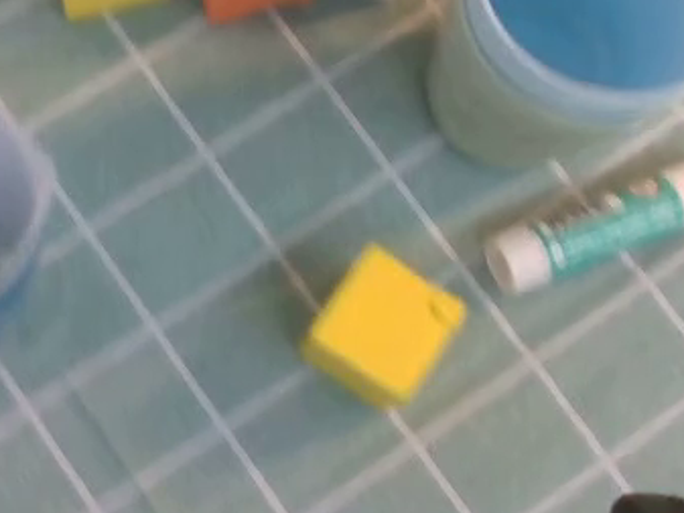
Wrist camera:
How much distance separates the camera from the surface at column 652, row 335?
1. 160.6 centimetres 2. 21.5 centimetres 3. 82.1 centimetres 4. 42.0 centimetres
4.

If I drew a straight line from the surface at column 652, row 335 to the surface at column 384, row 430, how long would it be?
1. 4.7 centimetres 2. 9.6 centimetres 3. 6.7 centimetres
2.

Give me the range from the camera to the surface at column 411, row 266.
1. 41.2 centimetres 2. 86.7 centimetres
1.

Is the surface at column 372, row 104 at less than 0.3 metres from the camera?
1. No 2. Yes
1.

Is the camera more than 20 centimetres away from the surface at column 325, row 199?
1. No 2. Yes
2.

